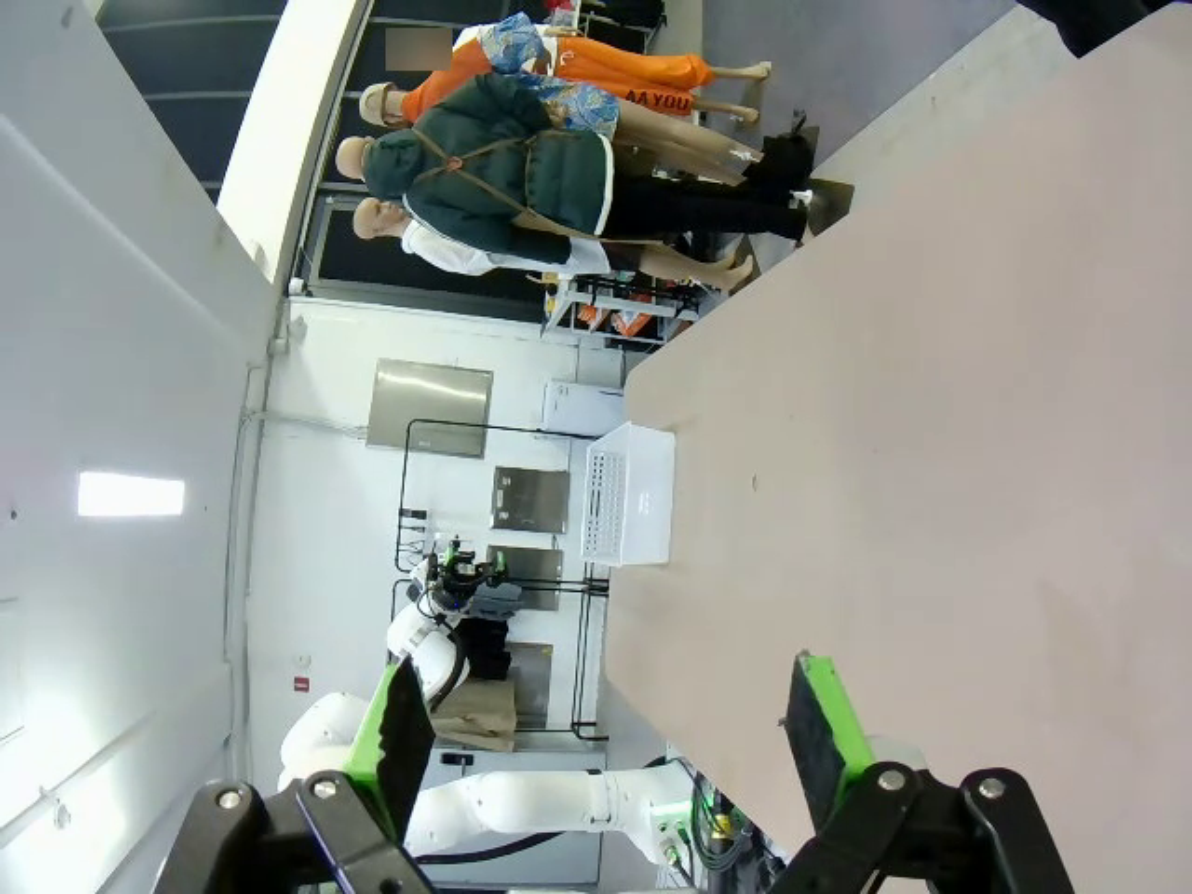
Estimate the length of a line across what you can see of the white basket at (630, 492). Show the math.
Actual size ≈ 20.6 cm
Edge pixels: (625, 566), (632, 424)
Size in the image = sqrt((632 - 625)^2 + (566 - 424)^2) = 142 px
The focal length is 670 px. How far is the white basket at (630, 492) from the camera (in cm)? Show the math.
Distance from the camera = focal length * actual size / size in the image = 670 * 20.6 / 142 = 97.2 cm
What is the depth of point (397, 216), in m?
2.250
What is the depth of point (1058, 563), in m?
0.319
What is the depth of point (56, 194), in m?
1.516
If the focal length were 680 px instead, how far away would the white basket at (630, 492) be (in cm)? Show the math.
Distance from the camera = focal length * actual size / size in the image = 680 * 20.6 / 142 = 98.6 cm
